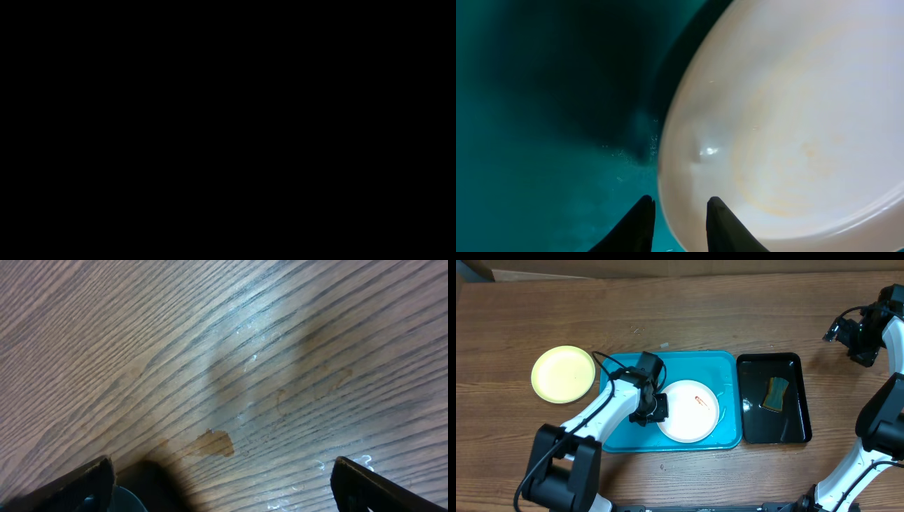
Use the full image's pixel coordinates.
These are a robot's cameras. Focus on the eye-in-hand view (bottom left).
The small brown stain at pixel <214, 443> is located 9.4 cm from the end effector's fingertips.
